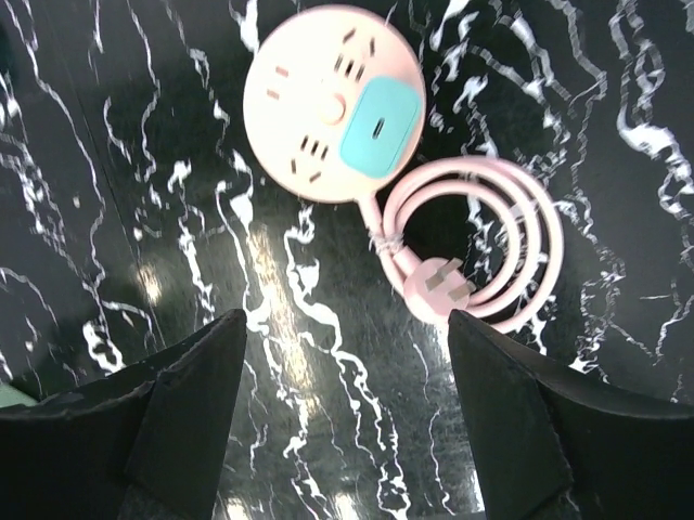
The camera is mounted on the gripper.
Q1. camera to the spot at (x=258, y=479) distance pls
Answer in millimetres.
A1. 326 millimetres.

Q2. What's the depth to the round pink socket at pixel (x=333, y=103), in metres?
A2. 0.227 metres.

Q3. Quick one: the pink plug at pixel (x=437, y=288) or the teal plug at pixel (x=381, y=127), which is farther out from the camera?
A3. The pink plug.

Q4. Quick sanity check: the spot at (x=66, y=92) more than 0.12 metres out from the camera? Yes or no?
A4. Yes.

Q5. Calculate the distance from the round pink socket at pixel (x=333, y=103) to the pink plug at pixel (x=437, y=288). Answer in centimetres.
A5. 11.8 centimetres.

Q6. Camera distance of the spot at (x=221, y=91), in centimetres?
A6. 26.3 centimetres.

